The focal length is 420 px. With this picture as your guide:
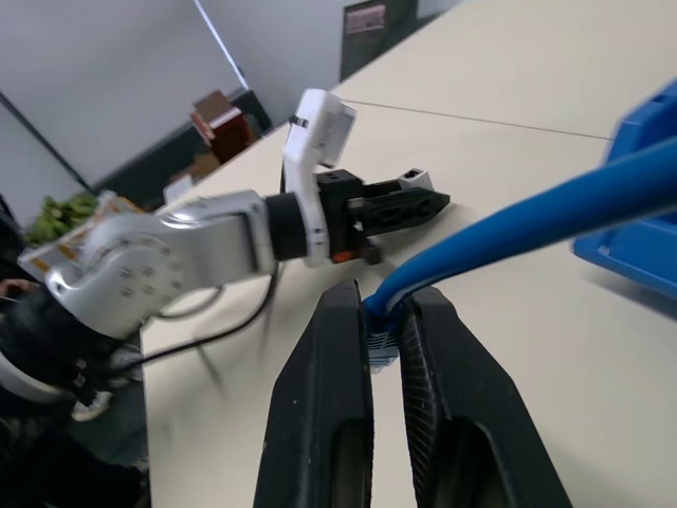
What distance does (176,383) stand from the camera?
310mm

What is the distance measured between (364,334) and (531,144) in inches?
12.37

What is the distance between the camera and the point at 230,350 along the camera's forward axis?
31.3 cm

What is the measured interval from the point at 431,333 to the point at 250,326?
0.880ft

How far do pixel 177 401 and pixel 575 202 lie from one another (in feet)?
1.00

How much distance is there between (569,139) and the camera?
310 millimetres

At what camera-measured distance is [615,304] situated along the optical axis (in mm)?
205

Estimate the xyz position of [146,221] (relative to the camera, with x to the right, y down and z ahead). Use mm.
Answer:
(-111, -19, 247)

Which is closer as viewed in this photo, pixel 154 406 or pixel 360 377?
pixel 360 377

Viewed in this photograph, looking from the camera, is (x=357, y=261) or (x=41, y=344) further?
(x=357, y=261)

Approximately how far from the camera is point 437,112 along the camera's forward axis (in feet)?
1.45

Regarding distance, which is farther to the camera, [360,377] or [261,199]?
[261,199]

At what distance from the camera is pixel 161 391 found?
12.27 inches

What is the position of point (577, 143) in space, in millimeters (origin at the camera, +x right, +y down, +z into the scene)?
(180, -82, 303)

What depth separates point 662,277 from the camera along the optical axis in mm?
172

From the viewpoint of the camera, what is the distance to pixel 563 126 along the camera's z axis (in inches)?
12.80

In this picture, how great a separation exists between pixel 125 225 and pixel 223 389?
0.417 ft
